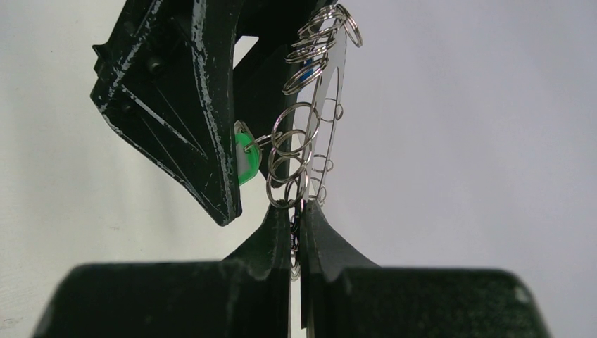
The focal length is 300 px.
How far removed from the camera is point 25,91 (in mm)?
403

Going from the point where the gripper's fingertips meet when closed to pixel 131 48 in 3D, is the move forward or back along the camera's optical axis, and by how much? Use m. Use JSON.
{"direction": "back", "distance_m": 0.028}

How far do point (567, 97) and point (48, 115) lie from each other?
76.0 cm

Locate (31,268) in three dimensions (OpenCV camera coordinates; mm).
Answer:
(-311, 113, 350)

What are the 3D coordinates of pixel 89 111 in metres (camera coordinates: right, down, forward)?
(-0.316, -0.091, 0.454)

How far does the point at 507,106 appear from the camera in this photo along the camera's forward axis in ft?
1.67

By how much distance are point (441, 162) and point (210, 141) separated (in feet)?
1.76

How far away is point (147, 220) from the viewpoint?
46.3 cm

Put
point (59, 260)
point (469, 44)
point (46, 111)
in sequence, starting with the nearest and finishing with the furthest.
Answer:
1. point (59, 260)
2. point (46, 111)
3. point (469, 44)

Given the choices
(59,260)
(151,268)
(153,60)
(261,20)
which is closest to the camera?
(151,268)

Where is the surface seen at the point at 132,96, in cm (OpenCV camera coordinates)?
(-7.6, -3.5, 13.8)

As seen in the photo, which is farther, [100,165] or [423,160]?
[423,160]

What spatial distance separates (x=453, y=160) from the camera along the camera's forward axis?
0.56 m

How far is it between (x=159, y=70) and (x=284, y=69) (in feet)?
0.21

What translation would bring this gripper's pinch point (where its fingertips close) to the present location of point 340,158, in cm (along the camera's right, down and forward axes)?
(10.0, -4.9, 57.7)

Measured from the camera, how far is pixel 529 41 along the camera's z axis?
0.49m

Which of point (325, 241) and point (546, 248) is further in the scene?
point (546, 248)

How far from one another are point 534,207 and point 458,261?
156 millimetres

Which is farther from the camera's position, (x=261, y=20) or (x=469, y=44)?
(x=469, y=44)

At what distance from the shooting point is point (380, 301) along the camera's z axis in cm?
3.1

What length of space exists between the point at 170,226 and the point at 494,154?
1.827 feet

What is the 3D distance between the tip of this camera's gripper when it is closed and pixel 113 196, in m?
0.40

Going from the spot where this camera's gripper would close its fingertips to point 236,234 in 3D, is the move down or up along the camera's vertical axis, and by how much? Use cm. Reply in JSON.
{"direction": "down", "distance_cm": 10.1}

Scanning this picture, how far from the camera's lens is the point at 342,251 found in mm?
84

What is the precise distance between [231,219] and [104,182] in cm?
37.2

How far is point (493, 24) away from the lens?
52.8 centimetres

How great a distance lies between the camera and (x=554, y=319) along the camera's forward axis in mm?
469
